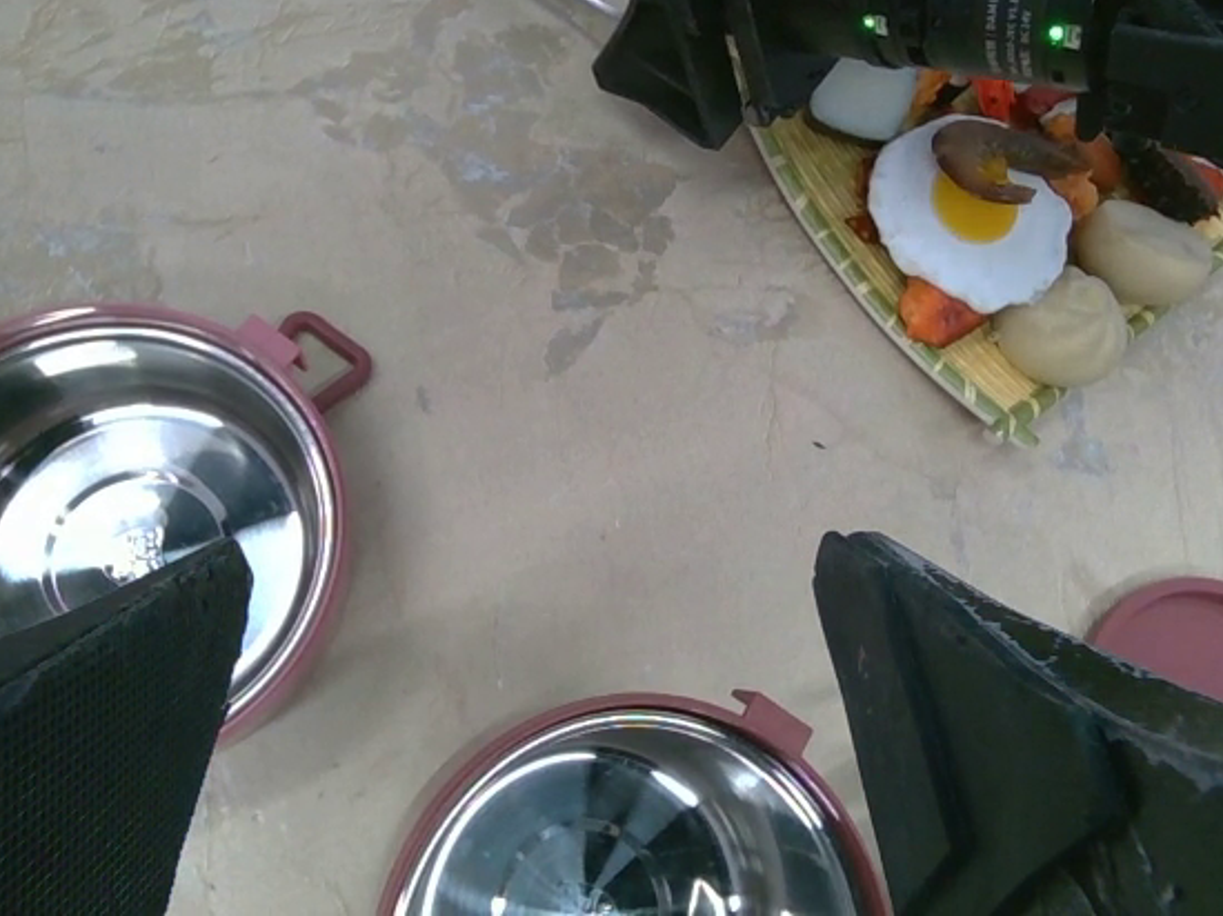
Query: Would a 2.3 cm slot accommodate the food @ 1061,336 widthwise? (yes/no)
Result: No
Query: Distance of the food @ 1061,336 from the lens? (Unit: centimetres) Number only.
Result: 41
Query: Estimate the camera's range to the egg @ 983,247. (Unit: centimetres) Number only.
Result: 41
